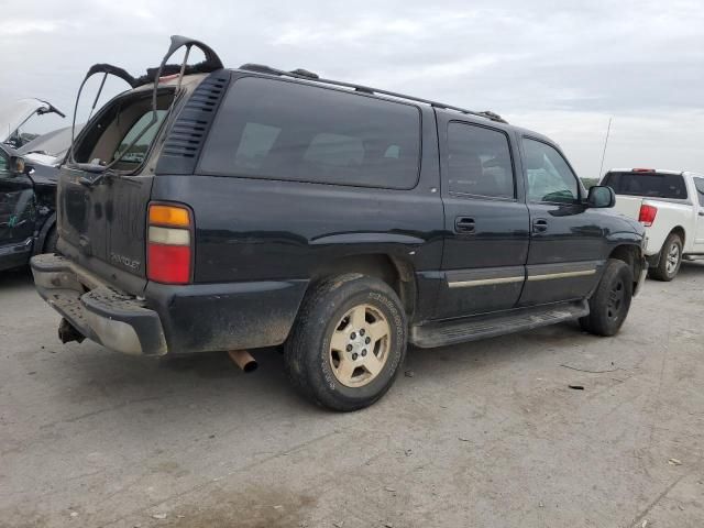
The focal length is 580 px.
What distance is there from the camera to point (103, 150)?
13.1ft

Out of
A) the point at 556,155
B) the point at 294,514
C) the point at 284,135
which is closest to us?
the point at 294,514

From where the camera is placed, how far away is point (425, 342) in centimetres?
370

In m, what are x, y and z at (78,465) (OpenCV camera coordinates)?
(-1.28, 0.94, 2.69)

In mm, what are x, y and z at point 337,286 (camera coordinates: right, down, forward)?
(-83, 126, 3205)

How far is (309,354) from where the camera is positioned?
3.11 meters

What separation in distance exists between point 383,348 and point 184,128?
5.55 feet

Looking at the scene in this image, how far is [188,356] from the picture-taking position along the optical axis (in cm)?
416

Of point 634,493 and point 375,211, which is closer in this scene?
point 634,493

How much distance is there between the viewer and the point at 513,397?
12.5 ft

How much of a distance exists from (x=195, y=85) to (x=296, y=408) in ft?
6.20

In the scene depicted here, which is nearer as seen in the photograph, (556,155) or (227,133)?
(227,133)

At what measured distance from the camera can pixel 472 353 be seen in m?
4.67

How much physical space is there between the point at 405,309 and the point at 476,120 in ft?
4.85

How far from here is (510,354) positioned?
15.5 feet

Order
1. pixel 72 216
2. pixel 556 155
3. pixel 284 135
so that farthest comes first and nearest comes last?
pixel 556 155 → pixel 72 216 → pixel 284 135

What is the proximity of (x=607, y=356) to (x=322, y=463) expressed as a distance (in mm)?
3079

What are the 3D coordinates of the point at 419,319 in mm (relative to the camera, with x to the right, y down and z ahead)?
(440, 362, 3742)

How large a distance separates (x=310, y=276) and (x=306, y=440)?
0.87 meters

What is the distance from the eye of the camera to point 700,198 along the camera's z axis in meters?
9.73

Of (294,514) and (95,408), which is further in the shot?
(95,408)

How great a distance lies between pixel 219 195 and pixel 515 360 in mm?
2911

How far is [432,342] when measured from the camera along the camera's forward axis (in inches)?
146
